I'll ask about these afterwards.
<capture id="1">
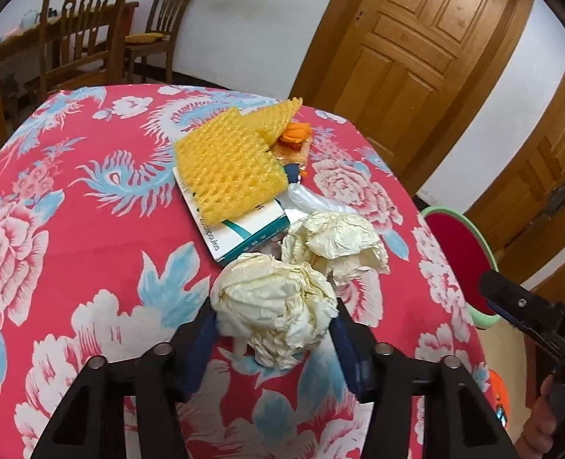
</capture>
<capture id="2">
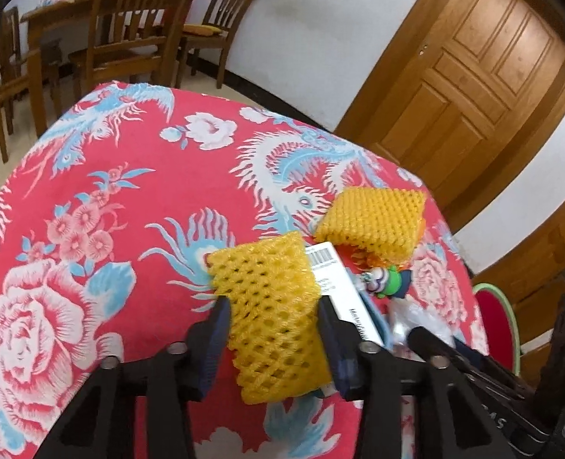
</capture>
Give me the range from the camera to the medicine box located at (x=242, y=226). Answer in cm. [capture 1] 13.6
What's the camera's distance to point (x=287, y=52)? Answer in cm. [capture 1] 113.9
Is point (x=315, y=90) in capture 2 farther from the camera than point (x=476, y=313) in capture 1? yes
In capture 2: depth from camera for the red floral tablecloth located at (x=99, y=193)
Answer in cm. 13.8
